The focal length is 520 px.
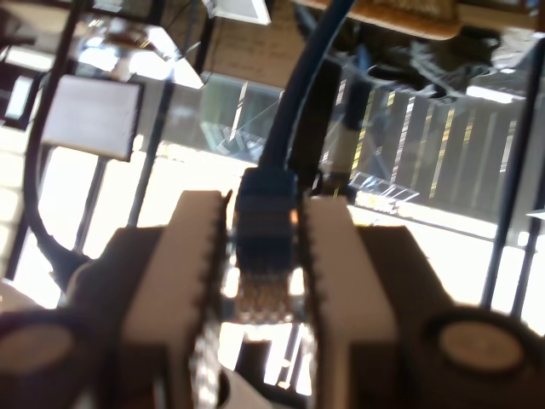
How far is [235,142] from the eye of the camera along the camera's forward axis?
299.6cm

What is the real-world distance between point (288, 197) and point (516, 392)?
6.6 centimetres

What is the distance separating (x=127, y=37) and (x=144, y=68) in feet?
0.876

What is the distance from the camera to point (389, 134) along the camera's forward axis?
2947mm

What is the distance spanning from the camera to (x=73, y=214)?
10.009 ft

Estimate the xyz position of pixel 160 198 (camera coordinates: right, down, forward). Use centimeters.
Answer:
(-65.7, -5.9, 310.1)

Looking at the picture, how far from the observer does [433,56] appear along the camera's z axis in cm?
188.3

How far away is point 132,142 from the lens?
2290 millimetres

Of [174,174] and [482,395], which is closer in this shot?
[482,395]

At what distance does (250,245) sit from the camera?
106 mm

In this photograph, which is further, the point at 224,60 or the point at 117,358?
the point at 224,60

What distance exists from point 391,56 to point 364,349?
6.849 feet

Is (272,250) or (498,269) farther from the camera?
(498,269)

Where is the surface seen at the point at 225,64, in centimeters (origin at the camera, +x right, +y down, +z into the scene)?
(-22.7, -72.2, 261.8)

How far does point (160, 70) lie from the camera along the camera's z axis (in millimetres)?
2166

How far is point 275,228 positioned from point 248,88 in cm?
282.5

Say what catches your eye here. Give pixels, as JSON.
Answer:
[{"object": "cord", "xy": [298, 95]}]

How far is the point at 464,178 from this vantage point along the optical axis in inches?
114.96
